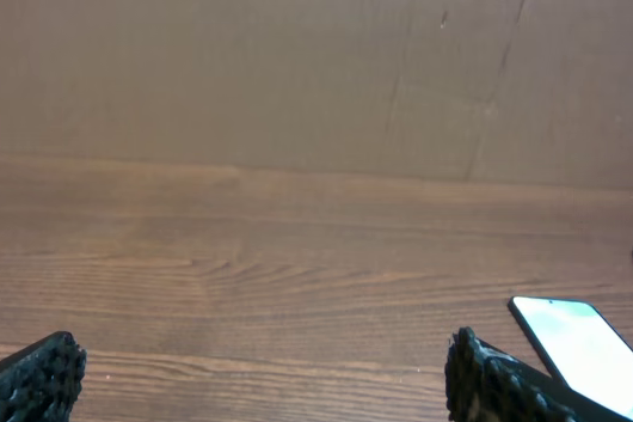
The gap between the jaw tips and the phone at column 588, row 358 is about 34.2 cm.
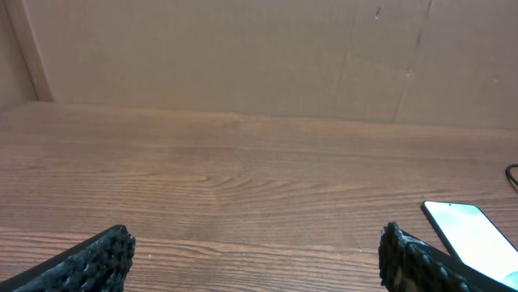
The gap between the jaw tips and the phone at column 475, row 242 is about 34.3 cm.
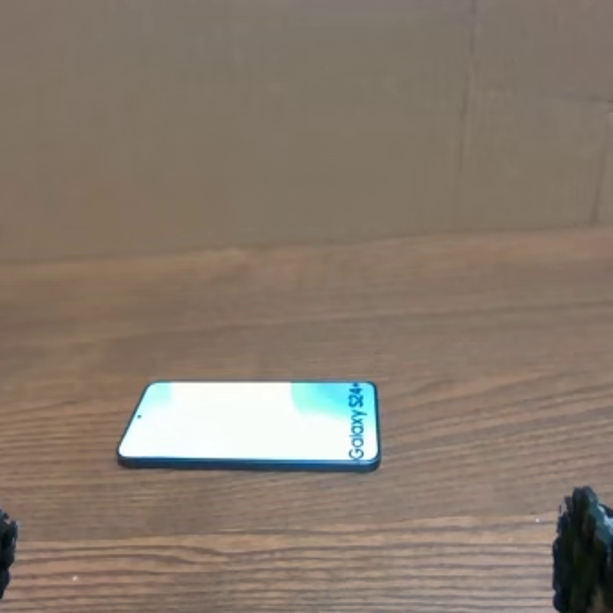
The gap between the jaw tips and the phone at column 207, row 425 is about 28.1 cm.
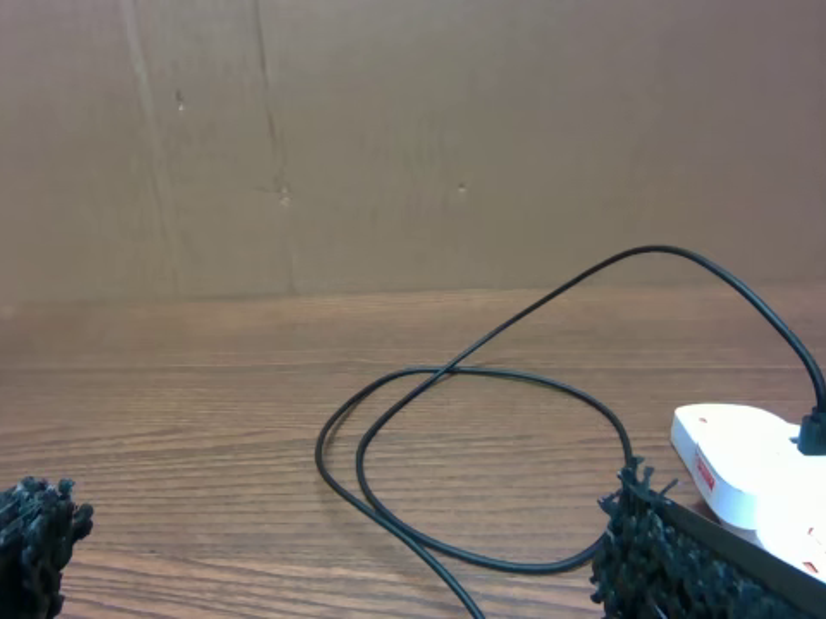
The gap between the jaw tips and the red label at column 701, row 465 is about 28.4 cm.
